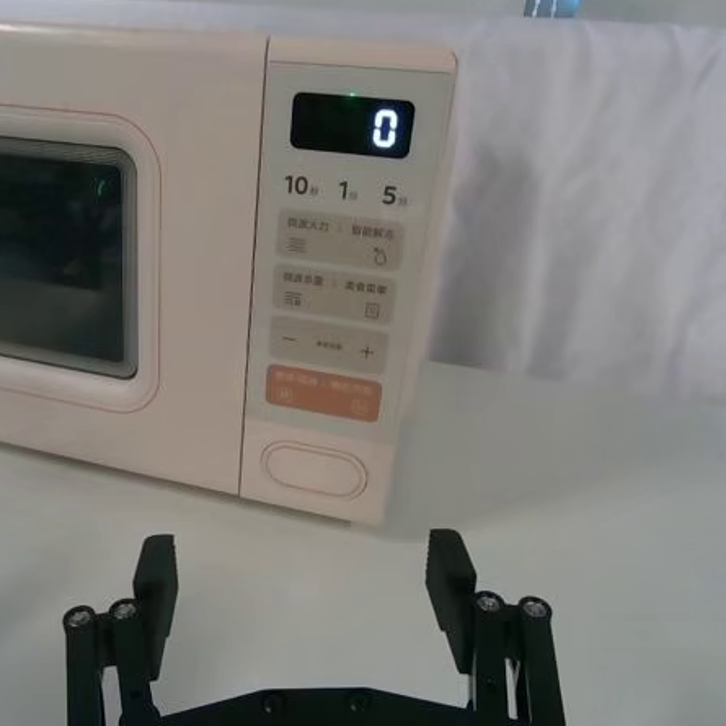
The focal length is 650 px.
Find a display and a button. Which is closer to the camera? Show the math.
Display: at (346, 123), depth ≈ 27.7 cm
Button: at (299, 465), depth ≈ 34.5 cm
Comparison: 27.7 < 34.5
Closer: display
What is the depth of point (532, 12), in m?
0.659
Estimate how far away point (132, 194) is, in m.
0.318
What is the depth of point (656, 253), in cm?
59.3
